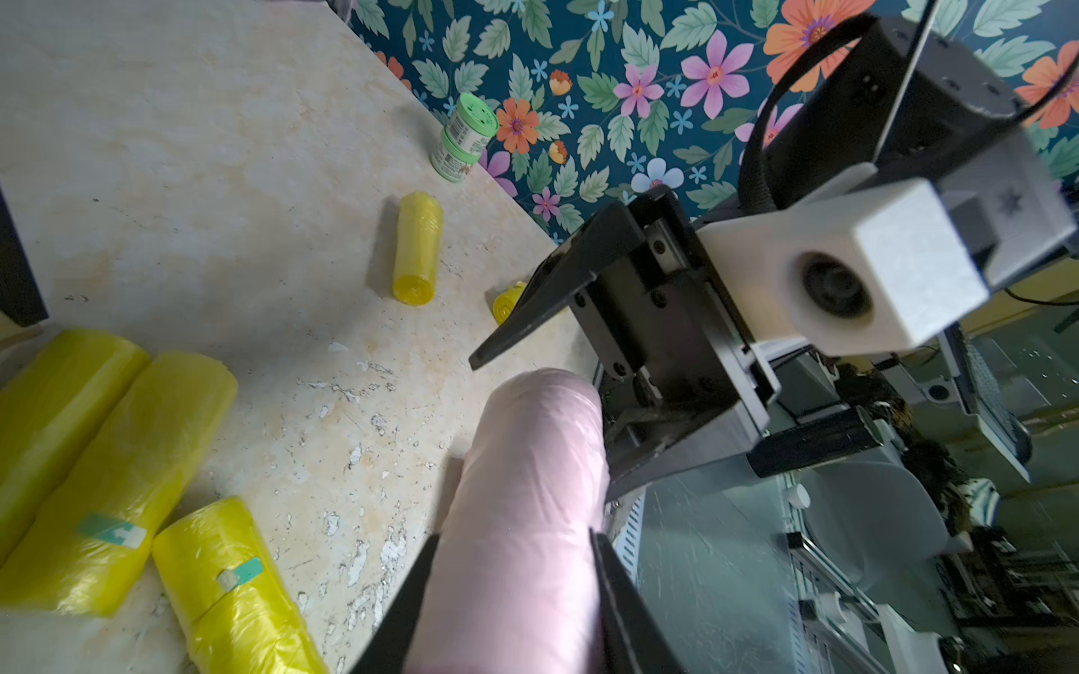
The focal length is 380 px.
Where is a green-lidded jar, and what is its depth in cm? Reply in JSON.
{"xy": [474, 122], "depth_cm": 54.7}
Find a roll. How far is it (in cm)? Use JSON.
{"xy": [76, 563], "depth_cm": 18.7}
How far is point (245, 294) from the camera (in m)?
0.346
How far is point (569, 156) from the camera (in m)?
0.716
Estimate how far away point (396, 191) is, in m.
0.529
